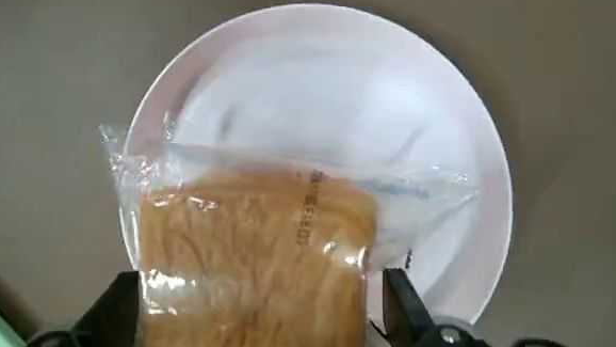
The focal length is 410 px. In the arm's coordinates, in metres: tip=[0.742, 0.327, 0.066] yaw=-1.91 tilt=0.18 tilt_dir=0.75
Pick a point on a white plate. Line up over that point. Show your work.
White plate: at (400, 98)
Going straight down, the gripper lands at: (266, 272)
Error right in the picture ≈ 0.054 m
Error up in the picture ≈ 0.067 m
Picture right, in the arm's axes = (cos(yaw), sin(yaw)) = (cos(-1.91), sin(-1.91)) = (-0.333, -0.943)
Picture up, in the arm's axes = (-sin(yaw), cos(yaw)) = (0.943, -0.333)
Move = error right × picture right + error up × picture up = 0.054 × (-0.333, -0.943) + 0.067 × (0.943, -0.333) = (0.045, -0.073) m
Goal = tip + move = (0.742, 0.327) + (0.045, -0.073) = (0.787, 0.254) m
Length of the move = √(0.045² + (-0.073)²) = 0.086 m
Lined up before the move (within 0.02 m)? 0.086 ≥ 0.02, so no
